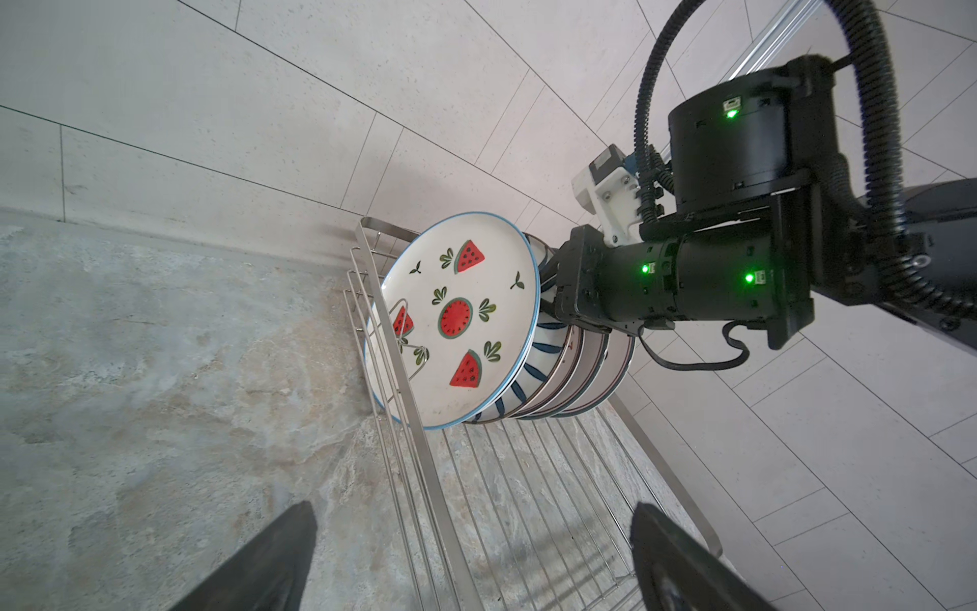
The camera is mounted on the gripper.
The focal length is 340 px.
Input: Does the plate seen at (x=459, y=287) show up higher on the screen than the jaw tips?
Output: Yes
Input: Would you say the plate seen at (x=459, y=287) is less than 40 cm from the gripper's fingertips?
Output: Yes
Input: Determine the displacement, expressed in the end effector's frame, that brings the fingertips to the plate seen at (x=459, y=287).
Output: Left 0.9 cm, then down 3.4 cm, then forward 25.9 cm
